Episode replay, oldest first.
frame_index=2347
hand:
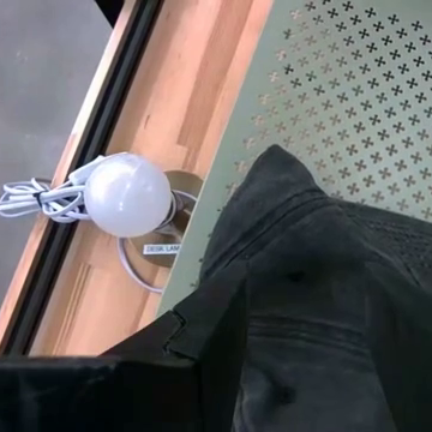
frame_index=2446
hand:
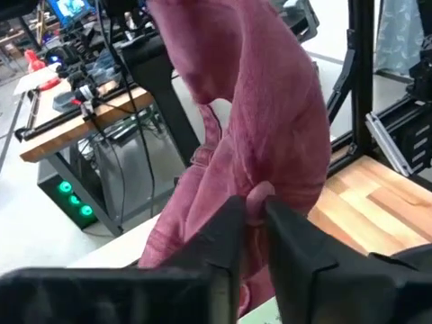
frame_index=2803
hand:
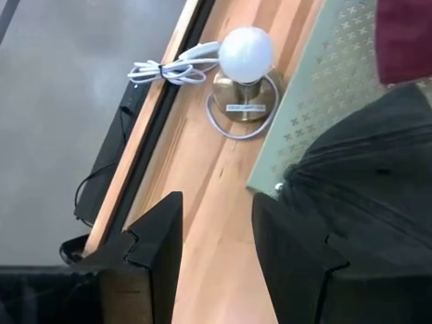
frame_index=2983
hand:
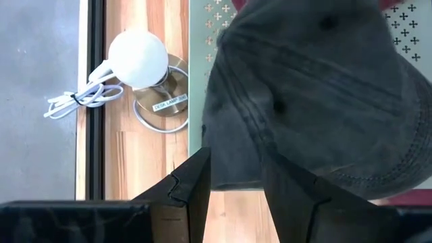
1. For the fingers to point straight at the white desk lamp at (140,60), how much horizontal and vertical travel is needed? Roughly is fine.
left by 0.09 m / up by 0.04 m
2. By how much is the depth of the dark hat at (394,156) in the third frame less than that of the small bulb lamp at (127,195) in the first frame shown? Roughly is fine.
0.05 m
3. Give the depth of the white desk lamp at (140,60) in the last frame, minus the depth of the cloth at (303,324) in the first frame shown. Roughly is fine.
0.03 m
